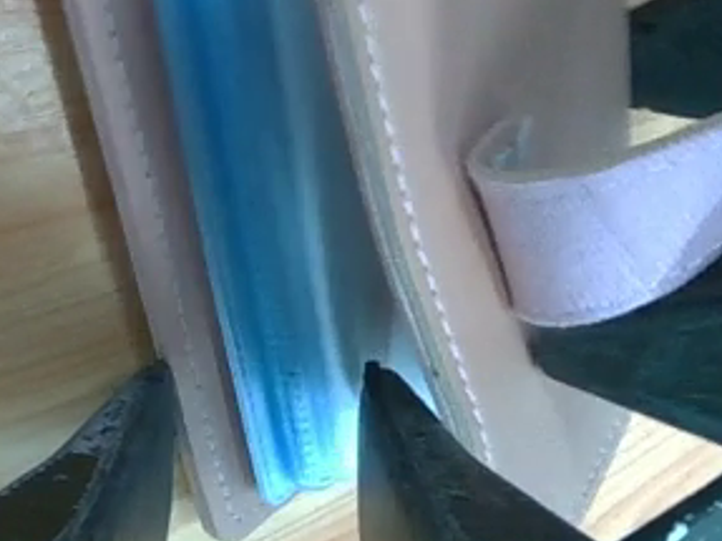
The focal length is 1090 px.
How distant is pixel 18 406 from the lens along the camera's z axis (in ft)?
0.450

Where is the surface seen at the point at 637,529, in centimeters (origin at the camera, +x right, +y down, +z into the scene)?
(6.4, 6.0, 25.9)

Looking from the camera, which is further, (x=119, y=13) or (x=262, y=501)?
(x=262, y=501)

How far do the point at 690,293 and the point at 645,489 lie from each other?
14.4cm

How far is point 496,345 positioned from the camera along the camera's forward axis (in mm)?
129

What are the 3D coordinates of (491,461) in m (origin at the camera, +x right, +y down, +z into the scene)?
(0.015, 0.022, 0.130)

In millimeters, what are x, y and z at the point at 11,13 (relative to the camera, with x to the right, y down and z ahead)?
(-39, -29, 118)

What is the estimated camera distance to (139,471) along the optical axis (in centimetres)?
11.1

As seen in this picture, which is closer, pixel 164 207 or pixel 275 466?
pixel 164 207

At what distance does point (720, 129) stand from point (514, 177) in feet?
0.068

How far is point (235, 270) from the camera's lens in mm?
142

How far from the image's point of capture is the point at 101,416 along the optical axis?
0.393 ft

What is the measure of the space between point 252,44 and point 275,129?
0.011 m

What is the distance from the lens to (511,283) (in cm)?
12.7

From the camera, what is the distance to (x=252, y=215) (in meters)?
0.138

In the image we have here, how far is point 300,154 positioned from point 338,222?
1.2 cm

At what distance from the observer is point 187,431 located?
15.5 centimetres

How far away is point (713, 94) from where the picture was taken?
16.6 centimetres

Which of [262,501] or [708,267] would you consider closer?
[708,267]

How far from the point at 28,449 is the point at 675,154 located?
0.088m

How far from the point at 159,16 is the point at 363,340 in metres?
0.055
